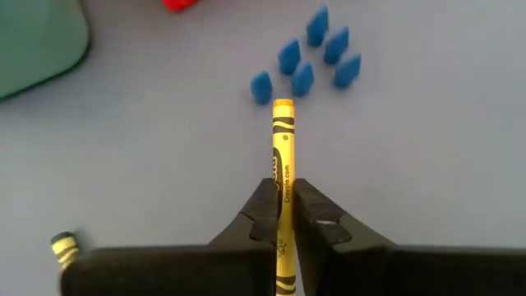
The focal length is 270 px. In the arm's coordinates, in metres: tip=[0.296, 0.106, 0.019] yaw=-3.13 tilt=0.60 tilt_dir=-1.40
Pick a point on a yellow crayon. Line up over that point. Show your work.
Yellow crayon: at (64, 247)
Going straight down, the gripper lands at: (289, 197)
Gap right in the image ~ -0.109 m
Gap up in the image ~ -0.025 m
Image right, in the arm's axes = (cos(yaw), sin(yaw)) = (cos(-3.13), sin(-3.13)) = (-1.000, -0.012)
Image up, in the arm's axes = (-sin(yaw), cos(yaw)) = (0.012, -1.000)
Move = gap right * image right + gap up * image up = -0.109 * (-1.000, -0.012) + (-0.025) * (0.012, -1.000) = (0.109, 0.026) m
Target = tip + move = (0.296, 0.106) + (0.109, 0.026) = (0.405, 0.132) m
Length of the move = sqrt(0.109**2 + 0.026**2) = 0.112 m
Lined up already (within 0.02 m)? 0.112 >= 0.02, so no
